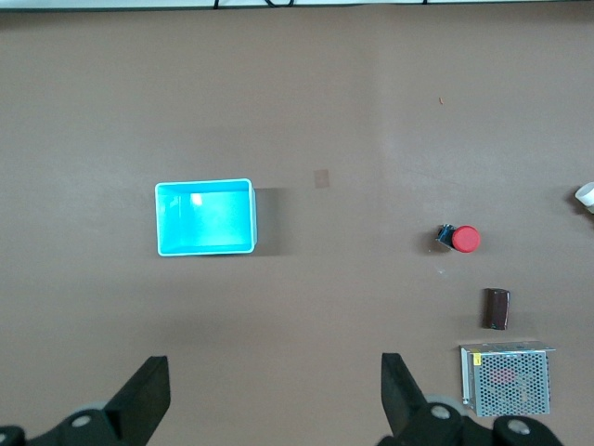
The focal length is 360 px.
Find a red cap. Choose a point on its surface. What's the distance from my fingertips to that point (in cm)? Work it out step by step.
Where the fingertips would meet: pixel (277, 363), depth ≈ 16.4 cm
Red cap: pixel (467, 237), depth ≈ 50.2 cm
Forward = object depth − fingertip depth = 50.2 − 16.4 = 33.8 cm
Right of the fingertips ≈ 24.5 cm
Down from the fingertips ≈ -4.8 cm
Total distance = √(forward² + right² + down²) = √(33.8² + 24.5² + (-4.8)²) = 42.0 cm
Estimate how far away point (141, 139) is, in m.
0.60
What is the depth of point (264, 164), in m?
0.59
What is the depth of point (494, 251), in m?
0.58
